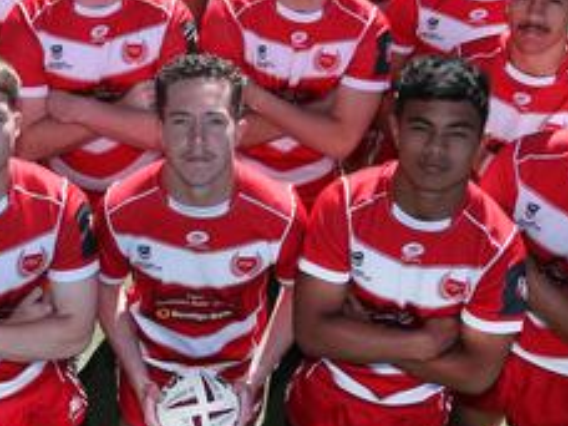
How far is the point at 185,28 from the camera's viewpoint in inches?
181

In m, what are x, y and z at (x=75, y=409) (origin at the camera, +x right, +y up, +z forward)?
(-0.82, -0.77, 4.13)

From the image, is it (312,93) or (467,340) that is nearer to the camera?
(467,340)

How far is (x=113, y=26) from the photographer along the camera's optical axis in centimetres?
448

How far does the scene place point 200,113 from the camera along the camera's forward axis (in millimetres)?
3535

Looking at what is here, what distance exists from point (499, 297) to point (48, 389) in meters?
1.72

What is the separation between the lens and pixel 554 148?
394 cm

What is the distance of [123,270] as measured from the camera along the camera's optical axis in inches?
156

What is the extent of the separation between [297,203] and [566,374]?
117 cm

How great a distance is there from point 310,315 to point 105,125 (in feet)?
4.23

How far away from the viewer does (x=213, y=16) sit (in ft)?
15.3

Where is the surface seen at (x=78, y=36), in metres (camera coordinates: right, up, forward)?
(-0.90, 0.78, 4.47)

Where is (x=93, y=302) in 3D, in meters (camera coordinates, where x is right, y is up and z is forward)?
(-0.69, -0.32, 3.78)

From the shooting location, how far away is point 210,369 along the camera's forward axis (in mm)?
3985

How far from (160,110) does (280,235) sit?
25.2 inches

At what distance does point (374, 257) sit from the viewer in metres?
3.72

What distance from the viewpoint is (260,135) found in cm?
459

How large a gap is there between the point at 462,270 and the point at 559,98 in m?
1.20

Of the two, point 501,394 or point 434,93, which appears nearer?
point 434,93

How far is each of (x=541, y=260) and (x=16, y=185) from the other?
196 centimetres
